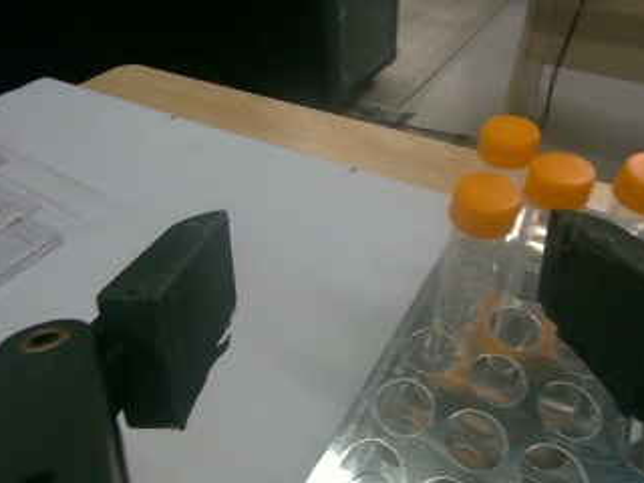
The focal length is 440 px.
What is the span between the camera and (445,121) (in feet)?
5.697

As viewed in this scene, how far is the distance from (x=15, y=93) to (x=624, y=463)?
60.7 cm

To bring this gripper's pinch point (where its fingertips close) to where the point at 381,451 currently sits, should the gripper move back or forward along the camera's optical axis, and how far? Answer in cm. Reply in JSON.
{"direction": "forward", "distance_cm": 2.3}

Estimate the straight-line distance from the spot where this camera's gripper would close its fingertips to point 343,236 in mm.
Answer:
194

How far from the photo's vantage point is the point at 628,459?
12.3 cm

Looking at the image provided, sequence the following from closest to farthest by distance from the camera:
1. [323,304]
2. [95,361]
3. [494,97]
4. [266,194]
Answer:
[95,361], [323,304], [266,194], [494,97]

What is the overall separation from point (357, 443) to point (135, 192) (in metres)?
0.290

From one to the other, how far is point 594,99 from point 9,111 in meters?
2.051

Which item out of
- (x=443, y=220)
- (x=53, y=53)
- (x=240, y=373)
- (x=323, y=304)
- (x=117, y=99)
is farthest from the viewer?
(x=53, y=53)

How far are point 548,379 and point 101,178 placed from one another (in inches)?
14.17

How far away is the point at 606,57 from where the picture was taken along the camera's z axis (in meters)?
1.146

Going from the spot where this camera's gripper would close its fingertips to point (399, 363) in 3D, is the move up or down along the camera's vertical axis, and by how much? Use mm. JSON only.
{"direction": "down", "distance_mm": 37}

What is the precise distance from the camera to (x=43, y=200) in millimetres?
358

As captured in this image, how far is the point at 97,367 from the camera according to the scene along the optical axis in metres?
0.064

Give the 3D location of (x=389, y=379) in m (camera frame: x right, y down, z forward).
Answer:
(0.023, 0.048, 0.150)

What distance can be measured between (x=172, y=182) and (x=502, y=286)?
280 mm

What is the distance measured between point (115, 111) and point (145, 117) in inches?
1.47

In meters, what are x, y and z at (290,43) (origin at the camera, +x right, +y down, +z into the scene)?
(-0.101, -0.652, 1.446)

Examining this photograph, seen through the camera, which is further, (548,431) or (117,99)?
(117,99)

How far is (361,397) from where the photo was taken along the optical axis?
0.481 ft

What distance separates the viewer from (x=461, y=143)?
160.3 cm

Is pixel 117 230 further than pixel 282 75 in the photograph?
No

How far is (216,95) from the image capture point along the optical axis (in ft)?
1.686

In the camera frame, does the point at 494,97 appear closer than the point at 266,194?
No

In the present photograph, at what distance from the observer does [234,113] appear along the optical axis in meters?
0.481

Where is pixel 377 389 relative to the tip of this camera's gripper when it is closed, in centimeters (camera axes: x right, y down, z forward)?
(0.1, 4.4, 3.7)

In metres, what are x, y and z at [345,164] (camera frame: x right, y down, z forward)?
(0.022, -0.071, 0.402)
